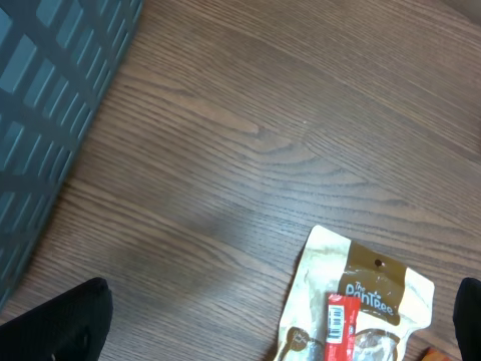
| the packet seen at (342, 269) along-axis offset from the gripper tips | 0.182 m |
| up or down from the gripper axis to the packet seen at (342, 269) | down |
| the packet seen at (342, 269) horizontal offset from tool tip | right by 0.064 m |
